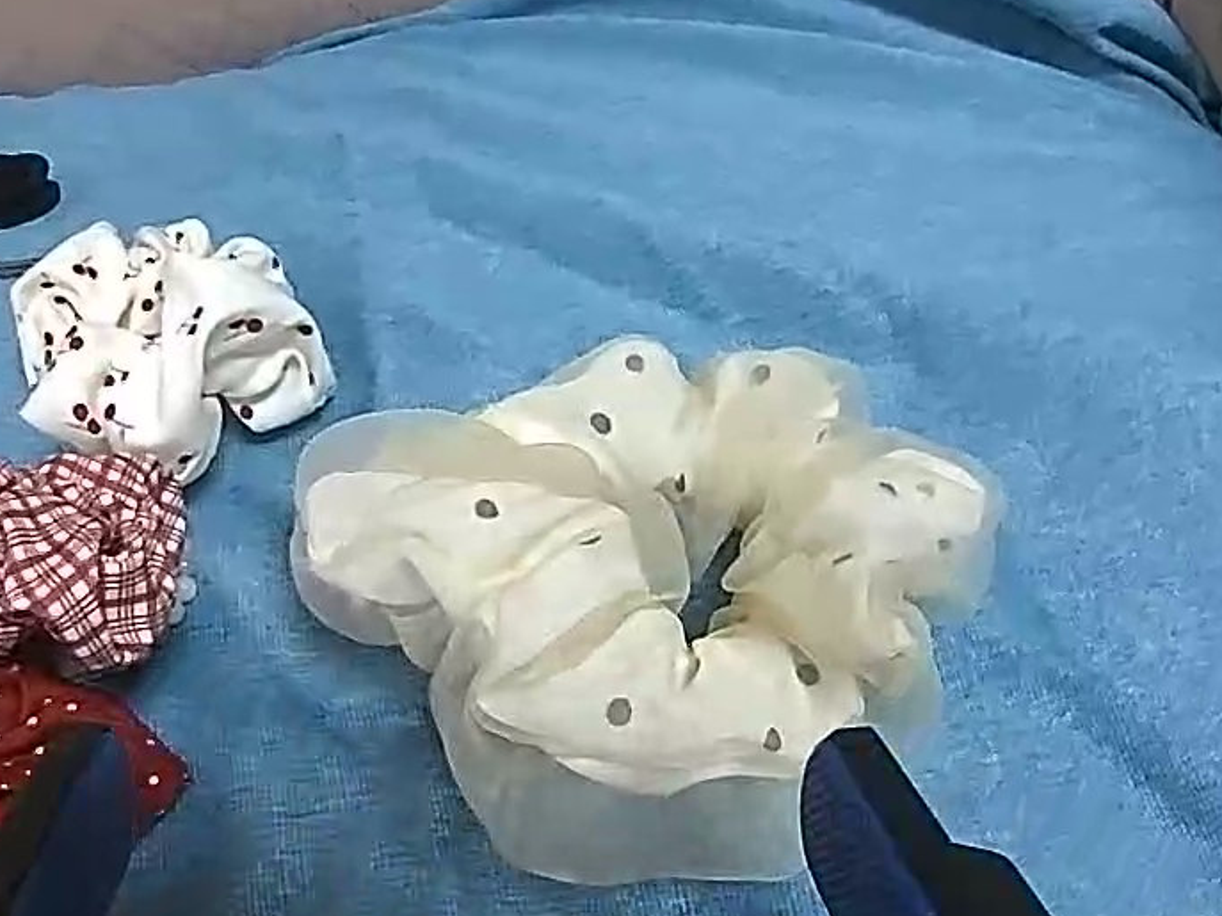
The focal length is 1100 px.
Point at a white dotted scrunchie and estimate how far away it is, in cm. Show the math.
Position in the image: (530, 539)
Endpoints: (297, 586), (927, 635)
Apparent span = √((927 − 297)² + (635 − 586)²) = 632 px
True span ≈ 10.9 cm
Distance from the camera = focal length × true span ÷ apparent span = 1100 × 10.9 ÷ 632 = 19.0 cm
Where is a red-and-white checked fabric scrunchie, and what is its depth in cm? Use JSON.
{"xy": [64, 548], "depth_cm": 18.0}
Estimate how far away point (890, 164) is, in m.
0.334
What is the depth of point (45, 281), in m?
0.264
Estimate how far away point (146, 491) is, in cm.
21.3
